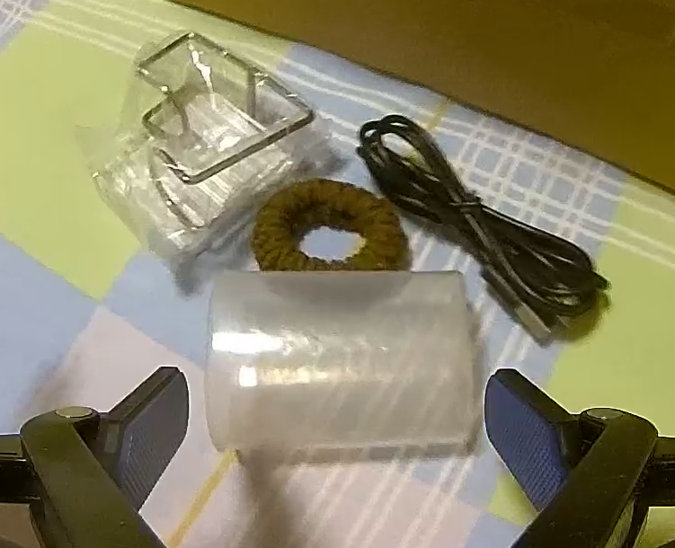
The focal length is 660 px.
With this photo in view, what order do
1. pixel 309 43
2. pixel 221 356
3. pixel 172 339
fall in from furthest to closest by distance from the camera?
pixel 309 43 → pixel 172 339 → pixel 221 356

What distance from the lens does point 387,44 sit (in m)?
0.237

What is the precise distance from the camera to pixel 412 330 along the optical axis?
18.8 centimetres

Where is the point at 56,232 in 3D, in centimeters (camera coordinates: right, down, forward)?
(-11.0, -1.5, 24.7)

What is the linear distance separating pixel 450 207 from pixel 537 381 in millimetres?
62

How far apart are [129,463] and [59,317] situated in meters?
0.144

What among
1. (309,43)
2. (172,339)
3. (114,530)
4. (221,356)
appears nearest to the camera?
(114,530)

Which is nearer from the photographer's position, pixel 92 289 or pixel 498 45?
pixel 498 45

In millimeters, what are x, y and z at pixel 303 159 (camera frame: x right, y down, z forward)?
(-12, -41, 236)

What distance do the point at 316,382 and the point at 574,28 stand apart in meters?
0.130

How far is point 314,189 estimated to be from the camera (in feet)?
0.751

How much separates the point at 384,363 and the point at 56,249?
138mm

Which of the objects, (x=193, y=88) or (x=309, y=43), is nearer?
(x=193, y=88)

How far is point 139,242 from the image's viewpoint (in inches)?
9.43

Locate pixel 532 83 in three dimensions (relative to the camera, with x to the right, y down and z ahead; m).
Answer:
(0.066, -0.064, 0.215)

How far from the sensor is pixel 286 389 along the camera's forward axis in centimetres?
18.7

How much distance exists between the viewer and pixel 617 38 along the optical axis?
0.584ft

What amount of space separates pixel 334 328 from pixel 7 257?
143mm

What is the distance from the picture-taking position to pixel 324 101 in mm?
255

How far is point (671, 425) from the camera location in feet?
0.622

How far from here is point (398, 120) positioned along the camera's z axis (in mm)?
223

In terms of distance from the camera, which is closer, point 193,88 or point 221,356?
point 221,356

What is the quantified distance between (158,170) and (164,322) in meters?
0.055
